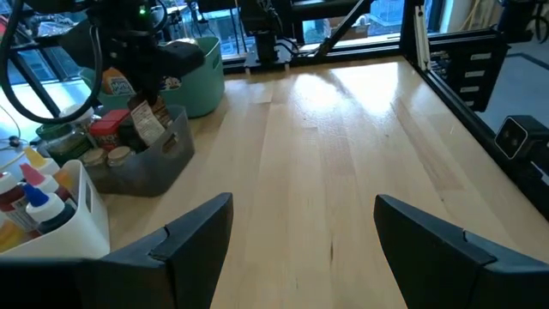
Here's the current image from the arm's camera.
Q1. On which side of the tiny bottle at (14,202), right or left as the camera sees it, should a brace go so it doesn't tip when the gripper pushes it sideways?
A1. left

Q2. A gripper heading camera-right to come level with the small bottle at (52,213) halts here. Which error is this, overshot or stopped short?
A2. overshot

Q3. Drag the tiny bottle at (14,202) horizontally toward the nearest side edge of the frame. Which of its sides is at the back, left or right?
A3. right

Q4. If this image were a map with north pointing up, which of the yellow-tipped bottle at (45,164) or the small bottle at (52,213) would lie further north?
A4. the yellow-tipped bottle

